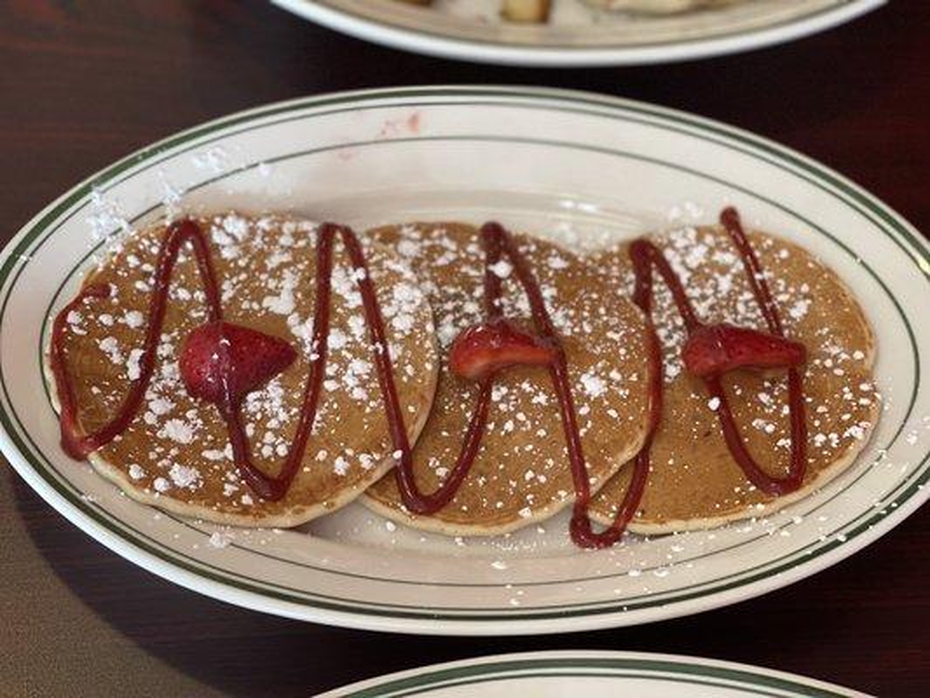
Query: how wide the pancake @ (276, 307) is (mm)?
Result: 124
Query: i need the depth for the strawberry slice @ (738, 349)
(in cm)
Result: 58.2
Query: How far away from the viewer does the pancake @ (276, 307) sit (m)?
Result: 0.592
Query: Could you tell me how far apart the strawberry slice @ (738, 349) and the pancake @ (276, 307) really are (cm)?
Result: 15.2
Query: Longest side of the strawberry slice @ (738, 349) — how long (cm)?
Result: 4.0
